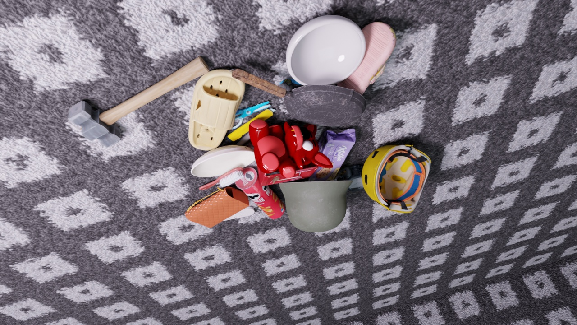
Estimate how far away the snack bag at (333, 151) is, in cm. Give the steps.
Edge pixels: (345, 129), (332, 180)
Real size across the view ~ 15.5 cm
Size in the image = sqrt((345 - 332)**2 + (180 - 129)**2) = 53 px
Focal length ~ 410 px
Depth = focal length * real size / size in the image = 410 * 15.5 / 53 = 119.9 cm
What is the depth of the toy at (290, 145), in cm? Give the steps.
Edge pixels: (255, 161), (330, 161)
Real size across the view ~ 19.3 cm
Size in the image = 330 - 255 = 75 px
Depth = focal length * real size / size in the image = 410 * 19.3 / 75 = 105.5 cm
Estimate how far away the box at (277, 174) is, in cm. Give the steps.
Edge pixels: (257, 166), (317, 167)
Real size across the view ~ 16.9 cm
Size in the image = sqrt((317 - 257)**2 + (167 - 166)**2) = 60 px
Depth = focal length * real size / size in the image = 410 * 16.9 / 60 = 115.5 cm
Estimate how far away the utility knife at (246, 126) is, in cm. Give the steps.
Edge pixels: (229, 139), (273, 109)
Real size across the view ~ 14.0 cm
Size in the image = sqrt((273 - 229)**2 + (139 - 109)**2) = 53 px
Depth = focal length * real size / size in the image = 410 * 14.0 / 53 = 108.3 cm
